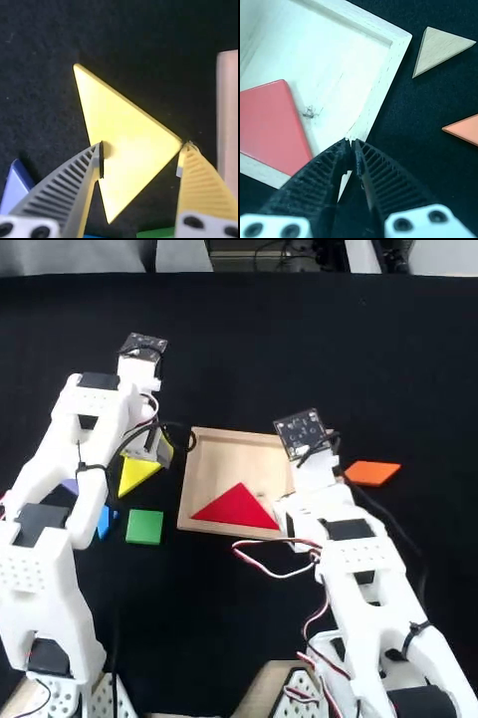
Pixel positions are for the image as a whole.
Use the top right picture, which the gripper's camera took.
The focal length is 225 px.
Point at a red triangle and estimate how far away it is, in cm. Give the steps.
Position in the image: (257, 126)
Edge pixels: (245, 90), (268, 165)
Apparent size = sqrt((268 - 245)^2 + (165 - 90)^2) = 78 px
Physical size: about 5.0 cm
Depth = focal length * physical size / apparent size = 225 * 5.0 / 78 = 14.4 cm
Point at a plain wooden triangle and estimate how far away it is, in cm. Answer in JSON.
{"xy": [438, 46], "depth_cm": 15.1}
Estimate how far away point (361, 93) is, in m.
0.152
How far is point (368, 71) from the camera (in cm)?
15.4
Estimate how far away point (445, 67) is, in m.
0.158
